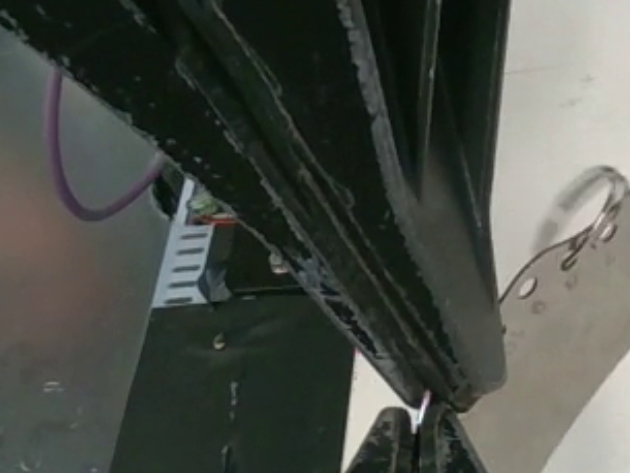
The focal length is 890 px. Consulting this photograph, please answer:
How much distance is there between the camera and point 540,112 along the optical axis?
51.5 centimetres

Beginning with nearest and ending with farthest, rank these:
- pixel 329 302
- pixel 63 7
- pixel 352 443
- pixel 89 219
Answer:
pixel 63 7 → pixel 329 302 → pixel 352 443 → pixel 89 219

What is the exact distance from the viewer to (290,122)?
115mm

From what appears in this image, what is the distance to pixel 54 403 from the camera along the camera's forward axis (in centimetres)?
50.8

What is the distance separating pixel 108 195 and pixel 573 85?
0.298 m

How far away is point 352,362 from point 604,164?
6.88 inches

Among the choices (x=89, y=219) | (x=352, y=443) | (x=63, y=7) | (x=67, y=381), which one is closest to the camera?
(x=63, y=7)

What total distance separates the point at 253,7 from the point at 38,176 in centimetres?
54.8

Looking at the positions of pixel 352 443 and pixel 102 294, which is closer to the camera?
pixel 352 443

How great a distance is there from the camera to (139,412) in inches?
19.09

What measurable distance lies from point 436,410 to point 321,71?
2.26 inches

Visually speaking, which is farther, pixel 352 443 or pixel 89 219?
pixel 89 219

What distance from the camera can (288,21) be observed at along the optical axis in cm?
10.6

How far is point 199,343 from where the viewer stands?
49.7 centimetres

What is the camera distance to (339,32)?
10.8 centimetres

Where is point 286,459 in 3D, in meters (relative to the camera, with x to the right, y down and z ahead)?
(-0.014, 0.111, 0.439)

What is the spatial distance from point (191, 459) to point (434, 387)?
1.115 ft

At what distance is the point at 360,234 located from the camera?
12.3 cm

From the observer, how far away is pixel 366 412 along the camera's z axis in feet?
1.442

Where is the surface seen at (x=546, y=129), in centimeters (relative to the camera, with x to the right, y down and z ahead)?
(13.3, -6.1, 50.7)

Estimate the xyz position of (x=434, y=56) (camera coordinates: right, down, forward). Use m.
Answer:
(0.018, -0.026, 0.134)

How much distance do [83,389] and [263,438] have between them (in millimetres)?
118

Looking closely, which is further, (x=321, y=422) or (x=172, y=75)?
(x=321, y=422)
